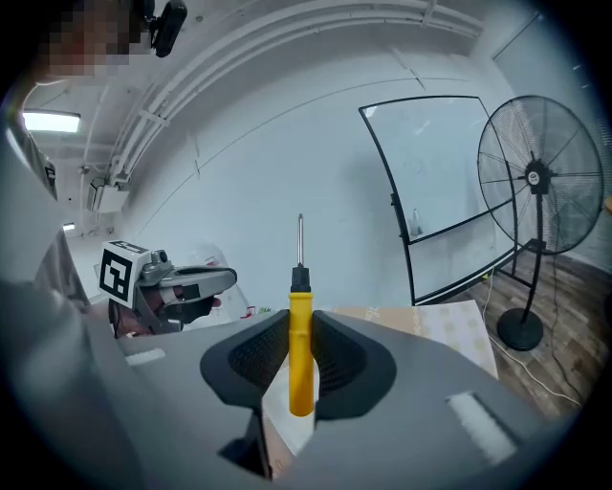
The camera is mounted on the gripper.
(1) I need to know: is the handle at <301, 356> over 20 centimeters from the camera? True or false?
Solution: False
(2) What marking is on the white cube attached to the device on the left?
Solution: A black-and-white square marker
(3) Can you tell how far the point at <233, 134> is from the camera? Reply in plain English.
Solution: Looks like 113.7 centimeters.
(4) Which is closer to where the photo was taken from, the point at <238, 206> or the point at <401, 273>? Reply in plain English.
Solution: The nearer one is the point at <401, 273>.
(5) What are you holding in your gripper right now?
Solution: I'm holding a screwdriver with a yellow handle.
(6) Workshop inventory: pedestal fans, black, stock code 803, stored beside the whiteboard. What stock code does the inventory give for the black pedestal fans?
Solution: The stock code for the black pedestal fans is 803.
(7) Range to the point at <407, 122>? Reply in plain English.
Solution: Estimated at 60.6 centimeters.
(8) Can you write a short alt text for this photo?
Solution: Fisheye view of a gripper in a white-walled room with a whiteboard and a black standing fan.
